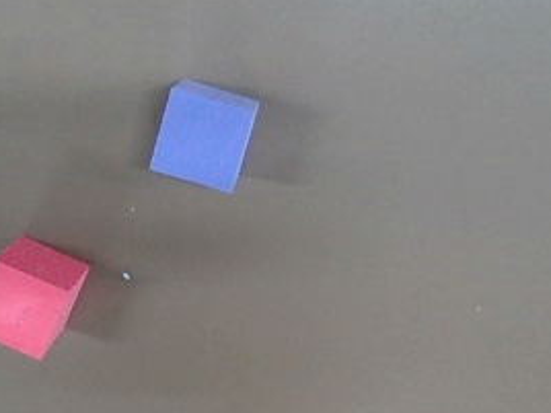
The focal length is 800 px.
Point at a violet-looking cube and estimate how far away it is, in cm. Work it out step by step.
Pixel: (206, 128)
Edge pixels: (190, 182), (217, 89)
Apparent span = sqrt((217 - 190)^2 + (182 - 89)^2) = 97 px
Actual span ≈ 6.7 cm
Depth = focal length * actual span / apparent span = 800 * 6.7 / 97 = 55.3 cm
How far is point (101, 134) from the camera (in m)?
0.61
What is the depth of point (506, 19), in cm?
57.7
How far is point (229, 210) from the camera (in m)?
0.62
